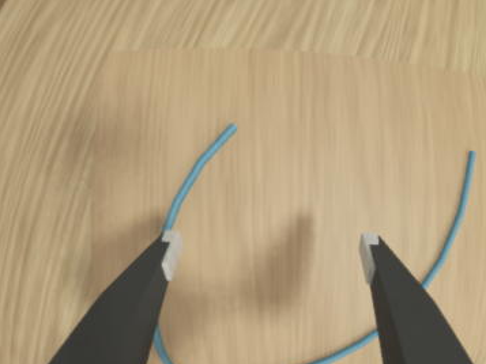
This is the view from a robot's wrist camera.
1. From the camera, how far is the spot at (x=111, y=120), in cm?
25.1cm
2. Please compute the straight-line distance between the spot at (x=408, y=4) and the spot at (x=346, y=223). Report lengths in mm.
226mm
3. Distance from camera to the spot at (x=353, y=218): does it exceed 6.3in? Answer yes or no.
Yes
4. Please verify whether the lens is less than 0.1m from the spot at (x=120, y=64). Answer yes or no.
No
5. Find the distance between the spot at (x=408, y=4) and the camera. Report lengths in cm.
26.4cm
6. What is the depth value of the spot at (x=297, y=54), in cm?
25.7cm
